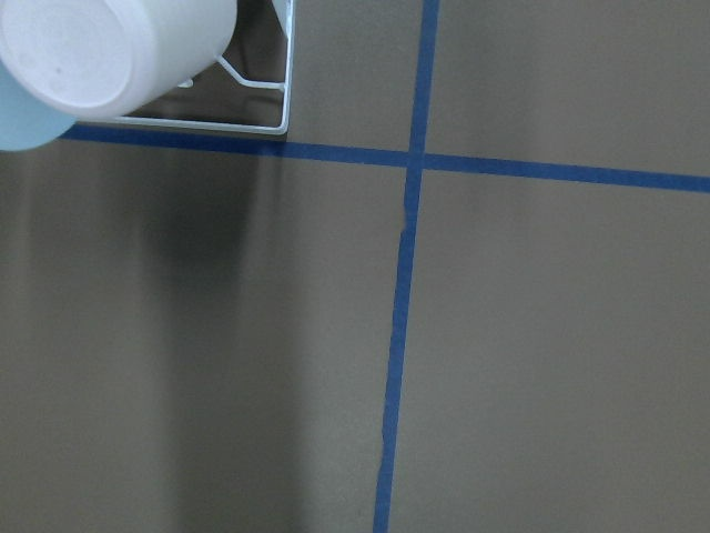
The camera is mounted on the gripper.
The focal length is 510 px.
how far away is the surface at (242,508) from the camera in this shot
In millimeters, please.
Depth: 344 millimeters.

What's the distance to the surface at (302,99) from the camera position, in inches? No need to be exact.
It's about 13 inches away.

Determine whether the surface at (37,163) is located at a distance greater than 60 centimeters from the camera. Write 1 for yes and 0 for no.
0

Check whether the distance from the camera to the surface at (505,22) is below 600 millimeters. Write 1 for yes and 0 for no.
1

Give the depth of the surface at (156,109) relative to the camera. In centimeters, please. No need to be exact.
32 centimeters or so.

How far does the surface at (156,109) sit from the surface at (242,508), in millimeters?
Looks like 266 millimeters.

